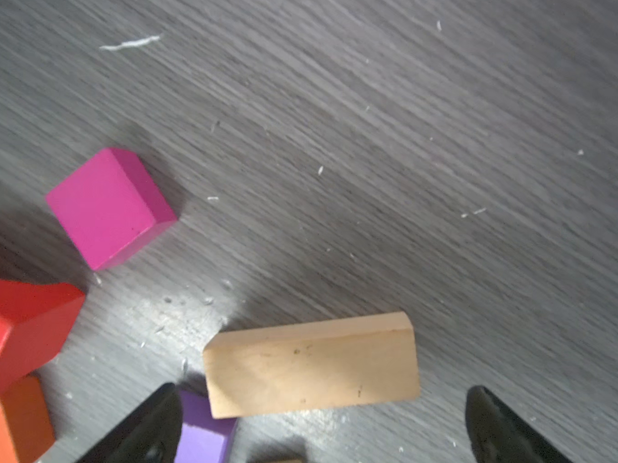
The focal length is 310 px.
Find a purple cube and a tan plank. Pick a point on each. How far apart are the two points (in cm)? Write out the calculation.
Purple cube: at (201, 446), depth: about 11.1 cm
Tan plank: at (312, 366), depth: about 10.7 cm
Gap across the image: about 5.0 cm
Depth gap = 11.1 - 10.7 = 0.4 cm
Straight-line distance = sqrt(gap across the image^2 + depth gap^2) = sqrt(5.0^2 + 0.4^2) = 5.0 cm
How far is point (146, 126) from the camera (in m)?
0.116
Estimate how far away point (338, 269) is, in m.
0.117
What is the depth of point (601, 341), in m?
0.114
